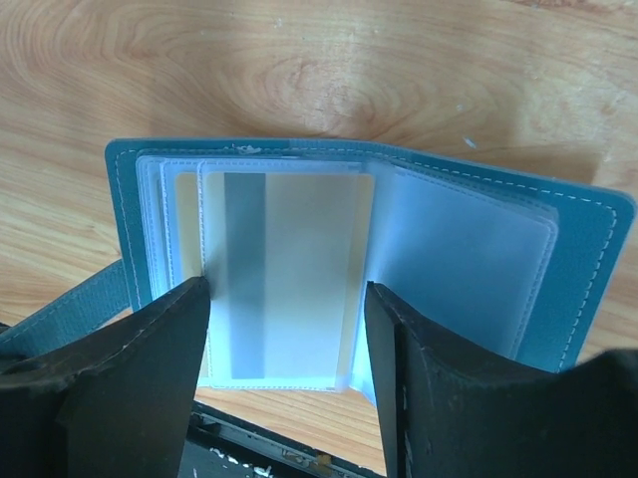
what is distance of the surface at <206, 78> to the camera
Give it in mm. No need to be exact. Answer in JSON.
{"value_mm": 149}
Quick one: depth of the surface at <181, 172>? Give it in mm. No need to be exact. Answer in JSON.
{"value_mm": 130}
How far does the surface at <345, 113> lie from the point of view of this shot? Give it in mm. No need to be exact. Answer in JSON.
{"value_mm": 139}
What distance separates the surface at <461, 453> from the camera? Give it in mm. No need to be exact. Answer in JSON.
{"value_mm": 60}
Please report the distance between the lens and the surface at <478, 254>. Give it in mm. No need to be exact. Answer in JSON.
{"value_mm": 126}
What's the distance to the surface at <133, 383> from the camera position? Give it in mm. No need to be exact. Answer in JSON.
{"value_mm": 82}
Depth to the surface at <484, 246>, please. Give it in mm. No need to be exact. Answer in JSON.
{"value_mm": 124}
